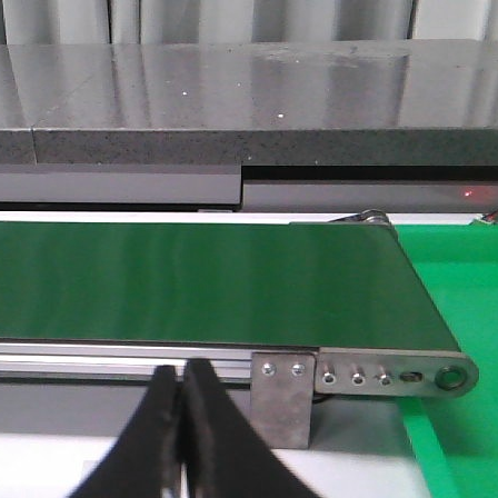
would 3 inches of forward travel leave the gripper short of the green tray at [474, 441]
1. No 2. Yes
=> 2. Yes
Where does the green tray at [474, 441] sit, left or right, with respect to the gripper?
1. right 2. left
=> 1. right
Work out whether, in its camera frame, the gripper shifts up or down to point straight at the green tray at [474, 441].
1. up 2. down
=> 2. down
